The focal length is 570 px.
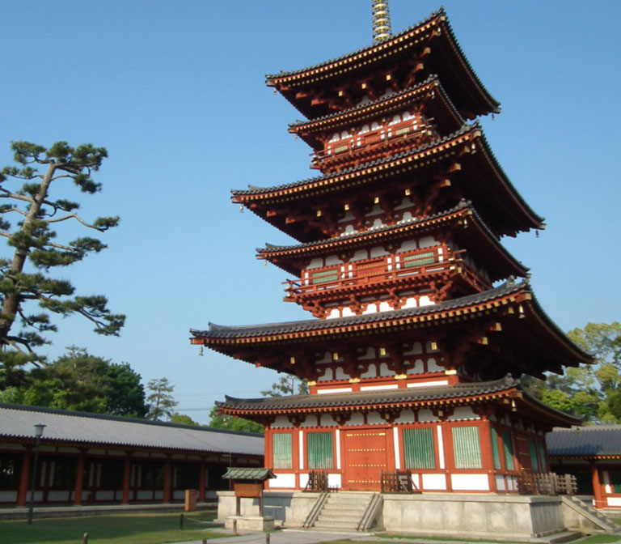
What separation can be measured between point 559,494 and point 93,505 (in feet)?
87.6

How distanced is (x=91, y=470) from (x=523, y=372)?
27.3 meters

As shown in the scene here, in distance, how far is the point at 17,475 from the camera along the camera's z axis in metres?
32.7

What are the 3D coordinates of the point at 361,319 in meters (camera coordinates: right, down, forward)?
(2.15, 1.98, 23.97)

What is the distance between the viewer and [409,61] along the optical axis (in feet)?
98.2

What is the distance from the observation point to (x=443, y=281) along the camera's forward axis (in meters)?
24.8

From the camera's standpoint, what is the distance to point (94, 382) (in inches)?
1828

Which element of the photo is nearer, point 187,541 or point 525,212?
point 187,541

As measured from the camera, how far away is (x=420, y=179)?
1063 inches

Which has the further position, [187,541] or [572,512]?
[572,512]

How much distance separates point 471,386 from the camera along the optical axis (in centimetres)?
2183

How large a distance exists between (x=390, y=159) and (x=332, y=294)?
22.2ft

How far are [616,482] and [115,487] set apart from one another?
34.6 meters

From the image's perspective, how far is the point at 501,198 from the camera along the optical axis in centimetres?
3042

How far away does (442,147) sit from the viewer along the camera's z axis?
24938 millimetres

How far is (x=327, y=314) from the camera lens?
89.8 feet

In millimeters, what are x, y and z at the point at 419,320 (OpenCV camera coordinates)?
(4256, 1914, 22375)

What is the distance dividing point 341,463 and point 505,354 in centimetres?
896

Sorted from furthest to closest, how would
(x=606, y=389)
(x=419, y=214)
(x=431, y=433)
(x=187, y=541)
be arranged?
(x=606, y=389) → (x=419, y=214) → (x=431, y=433) → (x=187, y=541)

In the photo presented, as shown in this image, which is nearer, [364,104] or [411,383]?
[411,383]

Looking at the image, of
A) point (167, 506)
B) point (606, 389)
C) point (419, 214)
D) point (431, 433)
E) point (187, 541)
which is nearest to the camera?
point (187, 541)

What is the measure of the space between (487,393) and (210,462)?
1142 inches

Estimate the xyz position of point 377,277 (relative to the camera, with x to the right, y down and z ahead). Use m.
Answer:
(3.05, 0.24, 26.12)
